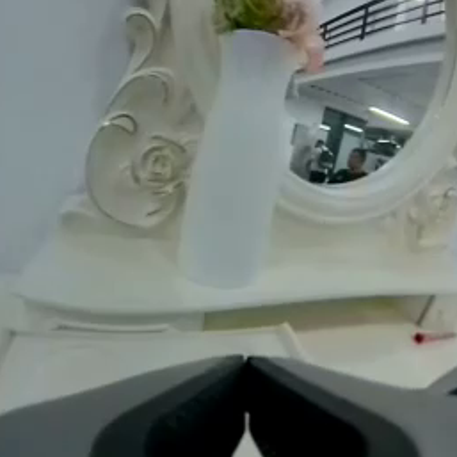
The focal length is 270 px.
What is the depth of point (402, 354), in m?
0.335
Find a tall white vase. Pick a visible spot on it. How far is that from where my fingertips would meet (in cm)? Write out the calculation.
Where the fingertips would meet: pixel (257, 345), depth ≈ 11.0 cm
Tall white vase: pixel (239, 166), depth ≈ 24.1 cm
Ahead = object depth - fingertip depth = 24.1 - 11.0 = 13.1 cm
Right of the fingertips ≈ -0.8 cm
Down from the fingertips ≈ -10.5 cm
Distance = √(ahead² + right² + down²) = √(13.1² + (-0.8)² + (-10.5)²) = 16.8 cm
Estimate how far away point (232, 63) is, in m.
0.217
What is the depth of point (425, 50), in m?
2.725
